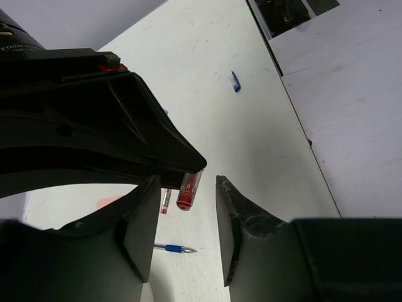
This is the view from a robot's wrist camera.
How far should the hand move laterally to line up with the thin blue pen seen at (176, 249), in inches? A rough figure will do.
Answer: 1 left
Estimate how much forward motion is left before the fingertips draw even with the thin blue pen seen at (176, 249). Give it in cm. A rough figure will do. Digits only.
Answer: 5
